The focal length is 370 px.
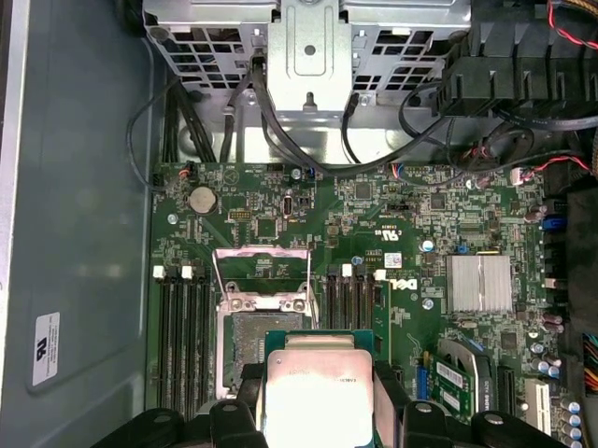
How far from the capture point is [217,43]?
0.770ft

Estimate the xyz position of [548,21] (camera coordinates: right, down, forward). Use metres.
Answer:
(0.146, -0.120, 0.213)

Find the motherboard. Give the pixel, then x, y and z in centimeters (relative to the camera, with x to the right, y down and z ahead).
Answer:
(411, 215), at (8.8, -1.0, 28.5)

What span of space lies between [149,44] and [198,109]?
59mm

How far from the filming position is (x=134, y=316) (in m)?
0.260

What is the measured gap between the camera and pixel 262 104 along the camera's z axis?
0.730 feet

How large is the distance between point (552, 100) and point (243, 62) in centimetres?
19.8

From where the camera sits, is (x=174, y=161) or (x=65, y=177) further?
(x=174, y=161)

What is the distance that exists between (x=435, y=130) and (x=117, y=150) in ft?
0.724

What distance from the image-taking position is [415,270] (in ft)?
0.924

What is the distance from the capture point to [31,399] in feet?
0.519

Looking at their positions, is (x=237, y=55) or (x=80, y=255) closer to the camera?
(x=80, y=255)

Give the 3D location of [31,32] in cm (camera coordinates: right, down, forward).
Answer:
(-10.4, -7.6, 14.3)

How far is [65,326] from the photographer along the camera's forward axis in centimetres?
18.3

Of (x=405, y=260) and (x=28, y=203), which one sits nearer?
(x=28, y=203)

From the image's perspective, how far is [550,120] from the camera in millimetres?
206

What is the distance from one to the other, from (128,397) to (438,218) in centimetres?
26.1

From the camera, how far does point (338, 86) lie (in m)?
0.209
